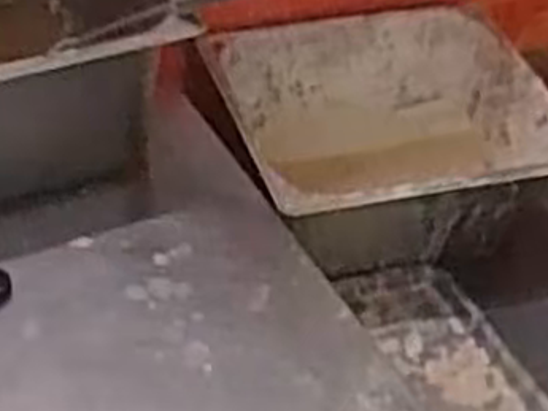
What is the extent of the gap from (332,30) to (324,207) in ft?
0.916

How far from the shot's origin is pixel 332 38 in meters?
1.269

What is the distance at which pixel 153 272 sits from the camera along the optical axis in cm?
89.7

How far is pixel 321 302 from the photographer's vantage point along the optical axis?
879 millimetres

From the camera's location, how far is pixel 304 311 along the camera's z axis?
0.878m

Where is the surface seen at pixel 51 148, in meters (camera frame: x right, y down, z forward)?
(-0.193, -0.049, 1.035)

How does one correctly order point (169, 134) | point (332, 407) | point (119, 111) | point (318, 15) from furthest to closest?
point (318, 15) → point (169, 134) → point (119, 111) → point (332, 407)

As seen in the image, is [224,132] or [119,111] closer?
[119,111]

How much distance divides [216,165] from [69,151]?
14.2 cm

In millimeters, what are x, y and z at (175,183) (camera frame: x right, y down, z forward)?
(-92, -21, 1119)

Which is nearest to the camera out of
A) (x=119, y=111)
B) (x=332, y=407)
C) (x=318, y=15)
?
(x=332, y=407)

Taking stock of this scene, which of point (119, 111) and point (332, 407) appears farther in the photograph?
point (119, 111)

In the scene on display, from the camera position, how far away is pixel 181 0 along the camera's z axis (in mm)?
882

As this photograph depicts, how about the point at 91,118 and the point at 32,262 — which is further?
the point at 91,118

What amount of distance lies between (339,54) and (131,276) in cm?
47.0

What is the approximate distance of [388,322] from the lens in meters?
1.181

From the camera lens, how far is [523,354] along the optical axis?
118.7cm

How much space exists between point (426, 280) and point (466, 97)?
0.804 feet

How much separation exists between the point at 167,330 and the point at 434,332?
37.9 cm

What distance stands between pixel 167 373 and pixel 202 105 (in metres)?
0.397

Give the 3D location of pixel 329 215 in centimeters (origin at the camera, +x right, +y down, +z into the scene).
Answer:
(4.9, 0.8, 107.5)

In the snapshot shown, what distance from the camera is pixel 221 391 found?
2.705 feet

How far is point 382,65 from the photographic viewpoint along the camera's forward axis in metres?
1.298
